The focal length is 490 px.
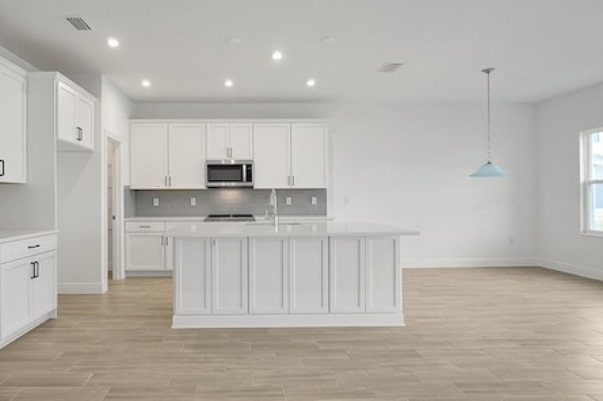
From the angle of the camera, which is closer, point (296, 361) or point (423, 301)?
point (296, 361)

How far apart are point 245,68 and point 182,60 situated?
0.83 metres

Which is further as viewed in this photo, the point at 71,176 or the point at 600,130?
the point at 600,130

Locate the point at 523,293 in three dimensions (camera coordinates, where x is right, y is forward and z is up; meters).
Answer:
(2.77, 6.45, -1.17)

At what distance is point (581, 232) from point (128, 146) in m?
7.15

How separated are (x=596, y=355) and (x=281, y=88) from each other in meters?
5.04

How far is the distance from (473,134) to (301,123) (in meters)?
3.10

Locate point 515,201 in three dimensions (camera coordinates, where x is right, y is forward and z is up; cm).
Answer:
(369, 892, -1)

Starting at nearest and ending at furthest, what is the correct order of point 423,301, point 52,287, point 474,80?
point 52,287
point 423,301
point 474,80

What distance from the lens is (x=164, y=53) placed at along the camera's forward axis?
5.31 metres

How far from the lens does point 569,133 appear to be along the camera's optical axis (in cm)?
813

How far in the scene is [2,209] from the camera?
4682 millimetres

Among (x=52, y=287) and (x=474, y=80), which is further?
(x=474, y=80)

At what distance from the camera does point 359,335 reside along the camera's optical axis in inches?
173

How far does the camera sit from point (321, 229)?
4797 mm

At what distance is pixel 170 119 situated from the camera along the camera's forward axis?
767 cm

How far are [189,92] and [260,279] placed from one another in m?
3.86

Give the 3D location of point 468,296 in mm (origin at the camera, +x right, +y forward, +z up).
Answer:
(2029, 6240, -1178)

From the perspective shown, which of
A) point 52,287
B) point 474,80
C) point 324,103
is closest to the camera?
point 52,287

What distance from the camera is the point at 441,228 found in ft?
28.7

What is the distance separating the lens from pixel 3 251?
12.1 ft

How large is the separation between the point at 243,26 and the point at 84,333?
3.21 meters

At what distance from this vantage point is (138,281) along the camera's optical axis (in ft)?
23.0
